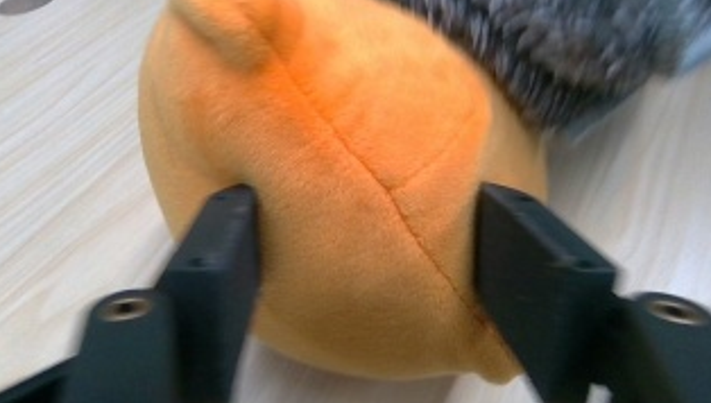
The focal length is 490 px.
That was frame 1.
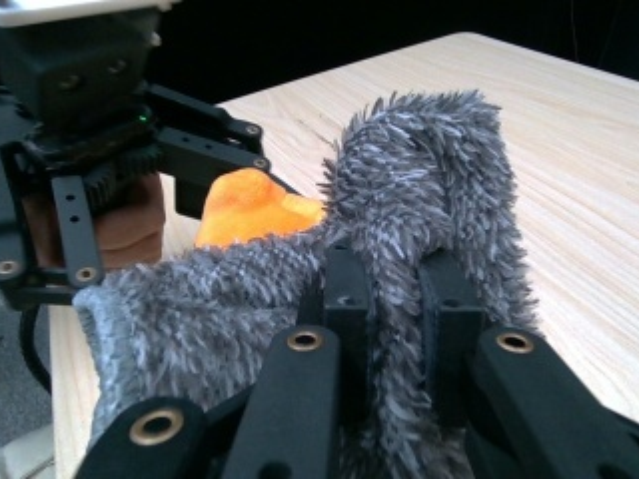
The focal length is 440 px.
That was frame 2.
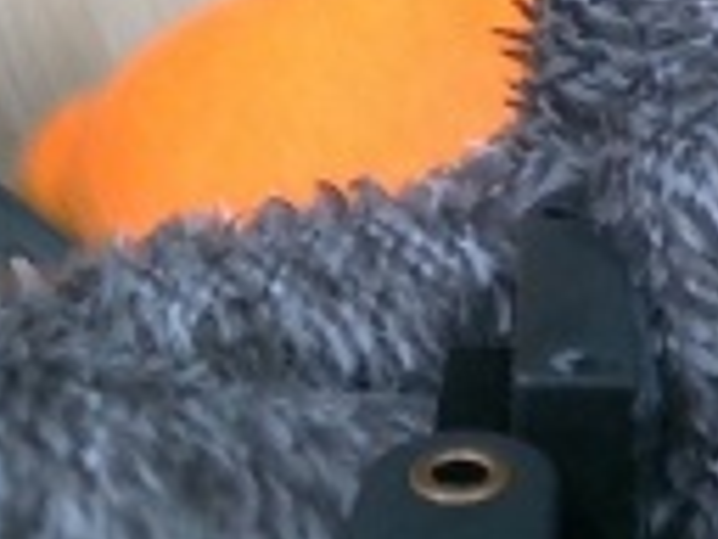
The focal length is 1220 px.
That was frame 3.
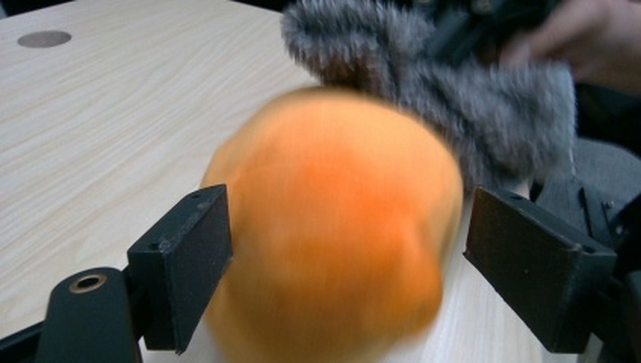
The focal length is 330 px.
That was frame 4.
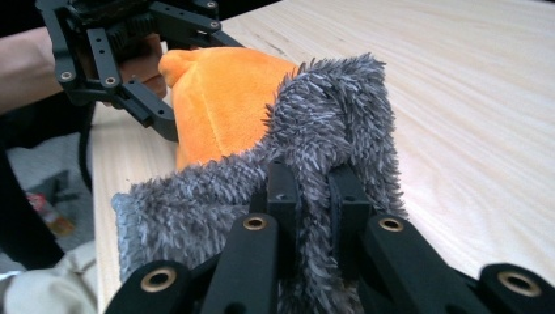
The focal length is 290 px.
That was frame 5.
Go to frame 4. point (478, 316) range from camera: 18.2 cm
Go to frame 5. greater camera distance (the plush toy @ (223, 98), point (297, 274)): the plush toy @ (223, 98)
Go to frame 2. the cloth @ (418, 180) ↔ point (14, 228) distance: 13.8 cm
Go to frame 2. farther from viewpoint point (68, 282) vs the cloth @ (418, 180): point (68, 282)
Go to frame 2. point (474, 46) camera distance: 59.5 cm
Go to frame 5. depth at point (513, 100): 26.1 cm
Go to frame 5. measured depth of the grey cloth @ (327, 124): 9.0 cm
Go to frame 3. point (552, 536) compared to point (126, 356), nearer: point (552, 536)
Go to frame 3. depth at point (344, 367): 9.7 cm
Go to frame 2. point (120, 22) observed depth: 16.4 cm
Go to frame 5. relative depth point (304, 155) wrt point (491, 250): -8.4 cm
